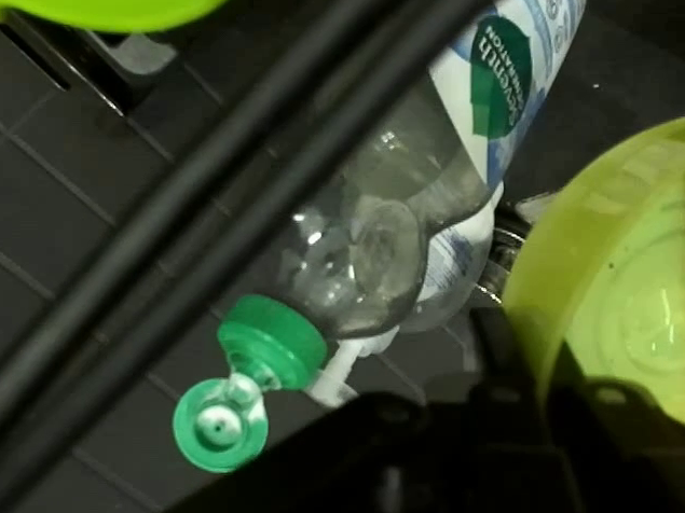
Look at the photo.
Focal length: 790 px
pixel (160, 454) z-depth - 16.0 in.
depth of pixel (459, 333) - 22.0 in.
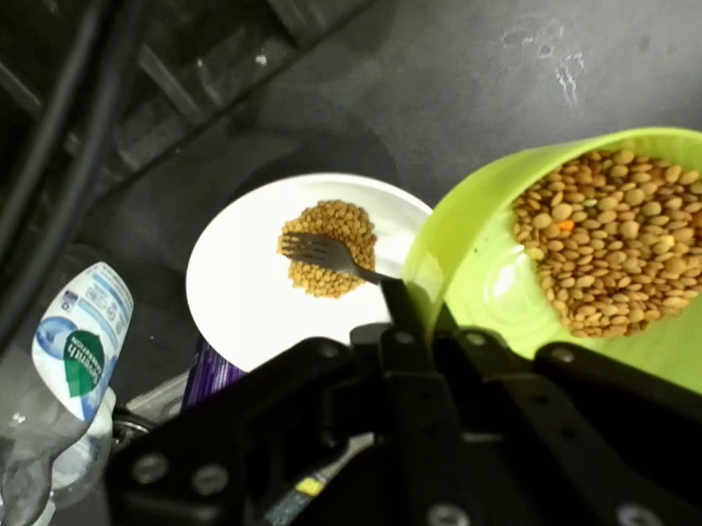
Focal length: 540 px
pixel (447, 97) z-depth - 13.4 in.
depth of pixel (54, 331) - 13.4 in.
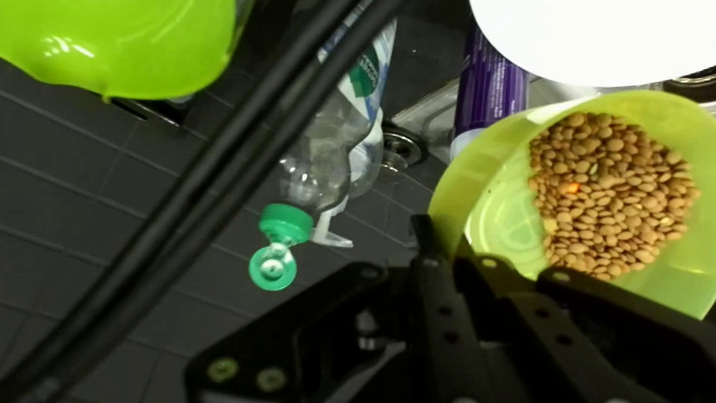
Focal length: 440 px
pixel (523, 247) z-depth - 8.4 in.
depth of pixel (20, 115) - 14.2 in.
